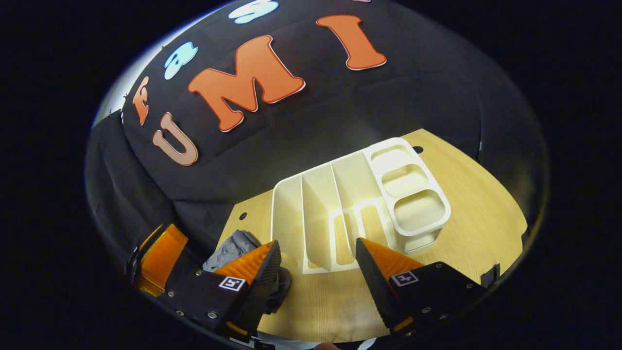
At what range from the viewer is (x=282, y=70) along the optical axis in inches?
14.08

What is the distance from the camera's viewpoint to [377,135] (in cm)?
55.5

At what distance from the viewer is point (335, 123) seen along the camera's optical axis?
514 millimetres

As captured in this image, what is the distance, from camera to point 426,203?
7.27 inches

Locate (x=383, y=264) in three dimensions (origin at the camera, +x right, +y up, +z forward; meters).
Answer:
(0.051, -0.069, 0.087)

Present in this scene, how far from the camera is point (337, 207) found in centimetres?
45.5

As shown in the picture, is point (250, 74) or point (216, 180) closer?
point (250, 74)

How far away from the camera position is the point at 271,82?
0.39 m

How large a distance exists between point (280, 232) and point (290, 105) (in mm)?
431

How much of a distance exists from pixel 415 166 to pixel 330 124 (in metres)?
0.36

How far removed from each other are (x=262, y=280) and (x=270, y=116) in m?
0.53

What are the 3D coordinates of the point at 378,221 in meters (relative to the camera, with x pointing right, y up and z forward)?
(0.166, -0.122, 0.352)

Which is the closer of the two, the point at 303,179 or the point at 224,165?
the point at 303,179

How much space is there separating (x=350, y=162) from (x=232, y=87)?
46.5 centimetres

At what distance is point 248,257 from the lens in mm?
102

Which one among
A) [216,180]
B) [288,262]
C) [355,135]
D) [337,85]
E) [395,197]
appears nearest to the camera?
[395,197]

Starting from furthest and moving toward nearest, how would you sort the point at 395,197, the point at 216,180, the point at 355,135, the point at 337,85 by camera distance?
the point at 216,180, the point at 355,135, the point at 337,85, the point at 395,197

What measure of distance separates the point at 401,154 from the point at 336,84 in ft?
1.06

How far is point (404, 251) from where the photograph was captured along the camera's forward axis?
0.23m

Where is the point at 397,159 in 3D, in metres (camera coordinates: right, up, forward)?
(0.163, 0.042, 0.264)

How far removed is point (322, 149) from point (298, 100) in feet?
0.79

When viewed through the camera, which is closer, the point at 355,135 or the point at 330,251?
the point at 330,251

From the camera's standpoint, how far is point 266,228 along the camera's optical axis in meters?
0.56
